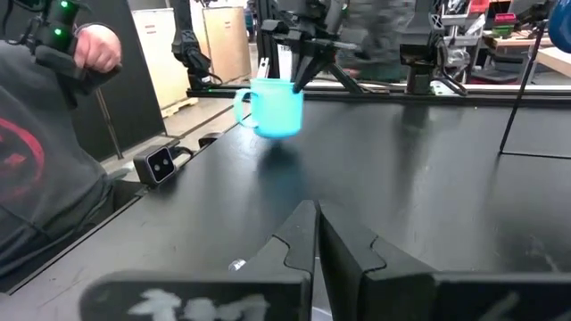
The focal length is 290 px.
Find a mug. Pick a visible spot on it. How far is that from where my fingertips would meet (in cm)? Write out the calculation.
Where the fingertips would meet: pixel (315, 211), depth ≈ 10.9 cm
Mug: pixel (274, 119), depth ≈ 45.4 cm
Forward = object depth − fingertip depth = 45.4 − 10.9 = 34.5 cm
Right of the fingertips ≈ -3.1 cm
Down from the fingertips ≈ -8.5 cm
Total distance = √(forward² + right² + down²) = √(34.5² + (-3.1)² + (-8.5)²) = 35.7 cm
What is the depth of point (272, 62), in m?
0.741
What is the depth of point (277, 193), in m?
0.381
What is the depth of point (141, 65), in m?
2.634
